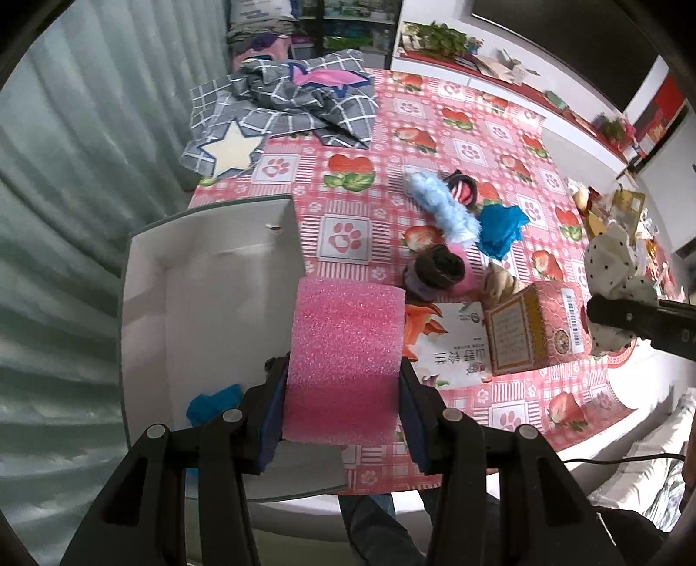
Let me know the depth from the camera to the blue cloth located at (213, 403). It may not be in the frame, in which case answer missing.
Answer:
253mm
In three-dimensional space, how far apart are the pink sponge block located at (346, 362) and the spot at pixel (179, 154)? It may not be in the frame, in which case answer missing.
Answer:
1143mm
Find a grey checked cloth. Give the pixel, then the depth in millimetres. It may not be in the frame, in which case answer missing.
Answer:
(296, 105), 378mm
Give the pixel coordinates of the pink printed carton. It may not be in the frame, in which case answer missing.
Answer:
(533, 327)
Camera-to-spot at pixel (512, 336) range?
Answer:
222mm
